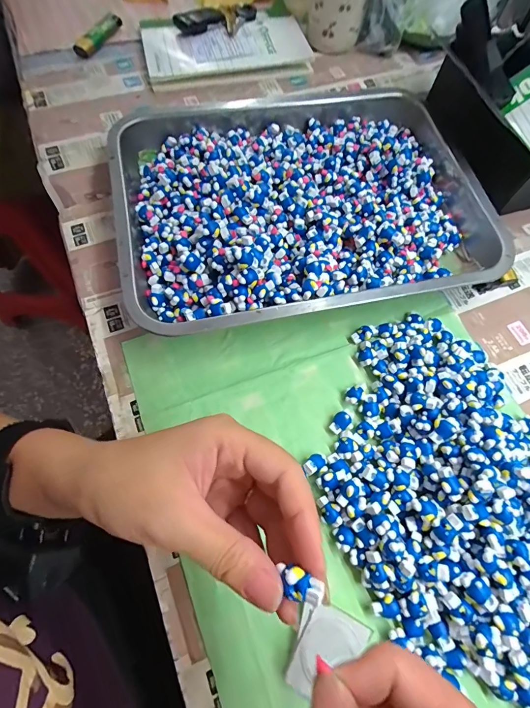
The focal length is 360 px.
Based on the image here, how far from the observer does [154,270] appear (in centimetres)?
31.5

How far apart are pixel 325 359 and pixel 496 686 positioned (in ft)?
0.792

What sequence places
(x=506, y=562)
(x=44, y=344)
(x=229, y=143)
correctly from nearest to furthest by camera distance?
(x=506, y=562) < (x=229, y=143) < (x=44, y=344)

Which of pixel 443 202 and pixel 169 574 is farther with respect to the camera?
pixel 443 202

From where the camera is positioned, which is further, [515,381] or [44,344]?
[44,344]

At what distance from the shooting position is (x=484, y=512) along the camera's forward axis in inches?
9.53

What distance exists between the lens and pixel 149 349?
316 mm

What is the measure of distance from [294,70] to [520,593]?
1.818 ft

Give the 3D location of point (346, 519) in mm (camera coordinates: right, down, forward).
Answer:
(58, 119, 258)

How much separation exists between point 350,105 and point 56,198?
0.347 m

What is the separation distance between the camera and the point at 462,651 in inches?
9.10

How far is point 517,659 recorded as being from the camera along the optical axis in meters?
0.224

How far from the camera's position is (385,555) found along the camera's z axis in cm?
24.3

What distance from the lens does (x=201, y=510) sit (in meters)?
0.162

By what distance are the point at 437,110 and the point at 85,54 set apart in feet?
1.449

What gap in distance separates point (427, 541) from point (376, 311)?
196 mm

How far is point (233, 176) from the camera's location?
1.100ft

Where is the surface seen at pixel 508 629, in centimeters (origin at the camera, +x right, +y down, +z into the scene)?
(15.0, 16.9, 22.1)

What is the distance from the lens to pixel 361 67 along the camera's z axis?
0.466 metres

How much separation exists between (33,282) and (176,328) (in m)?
1.292

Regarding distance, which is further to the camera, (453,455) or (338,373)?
(338,373)

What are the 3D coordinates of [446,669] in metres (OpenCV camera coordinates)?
(0.117, 0.203, 0.232)

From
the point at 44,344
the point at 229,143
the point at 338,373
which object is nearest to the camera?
the point at 338,373
